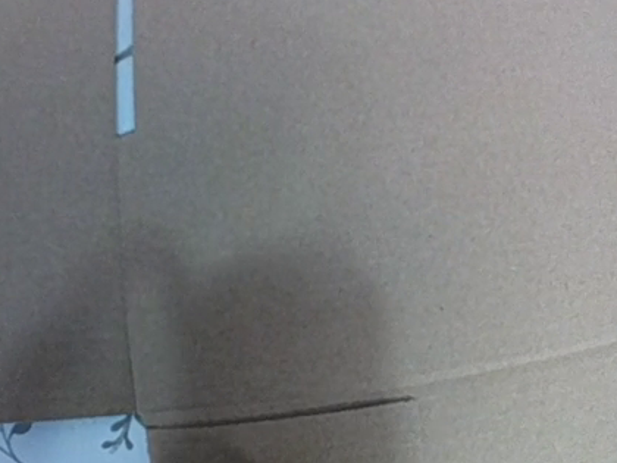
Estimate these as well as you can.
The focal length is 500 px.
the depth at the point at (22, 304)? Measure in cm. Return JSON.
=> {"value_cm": 9.7}
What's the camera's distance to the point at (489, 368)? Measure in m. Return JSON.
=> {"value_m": 0.107}
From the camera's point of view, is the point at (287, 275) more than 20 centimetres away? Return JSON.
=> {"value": false}
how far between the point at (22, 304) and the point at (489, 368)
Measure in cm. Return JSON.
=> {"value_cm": 10.6}
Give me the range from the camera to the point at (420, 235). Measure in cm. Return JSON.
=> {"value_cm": 10.8}
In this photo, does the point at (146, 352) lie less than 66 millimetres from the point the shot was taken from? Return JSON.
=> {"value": false}
